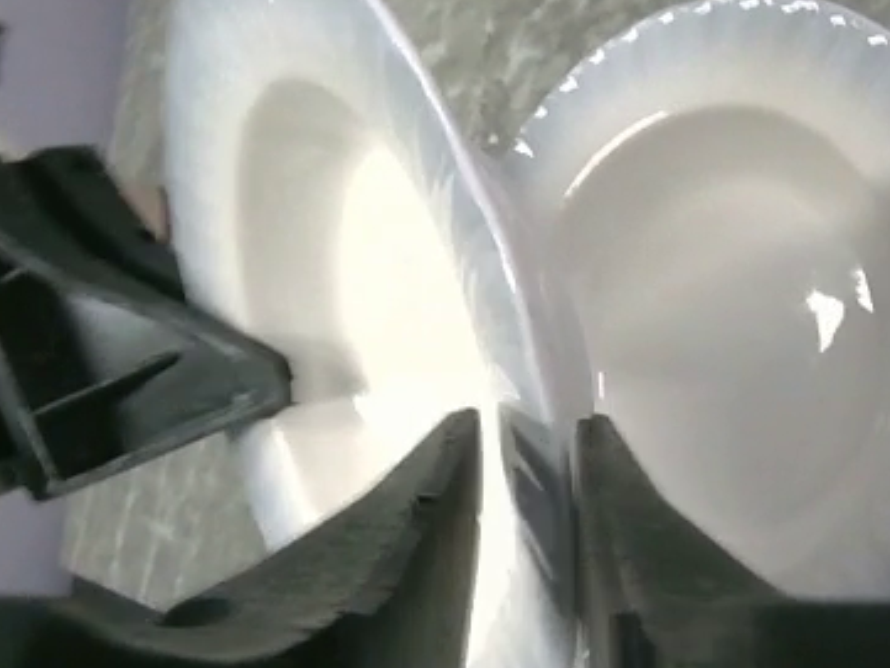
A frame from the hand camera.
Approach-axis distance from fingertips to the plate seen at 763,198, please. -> 15.3 cm
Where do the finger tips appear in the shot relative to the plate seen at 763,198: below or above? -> below
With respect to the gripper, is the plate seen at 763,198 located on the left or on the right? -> right
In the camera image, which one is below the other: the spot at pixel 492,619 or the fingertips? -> the spot at pixel 492,619
